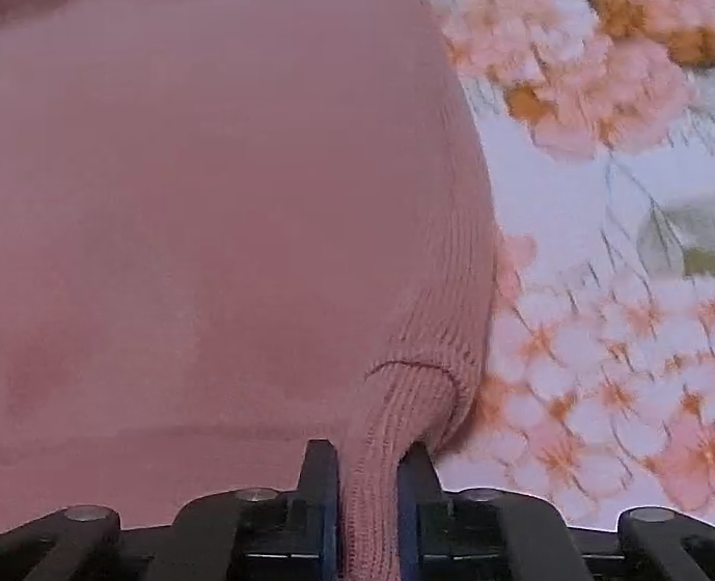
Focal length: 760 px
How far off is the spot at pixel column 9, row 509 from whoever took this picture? 6.2in
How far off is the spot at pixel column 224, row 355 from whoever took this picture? 7.2in
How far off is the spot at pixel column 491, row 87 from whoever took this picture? 9.9in
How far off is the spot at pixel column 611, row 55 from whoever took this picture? 9.9in
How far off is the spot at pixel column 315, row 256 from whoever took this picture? 8.3in
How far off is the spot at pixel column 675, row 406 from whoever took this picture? 6.7in
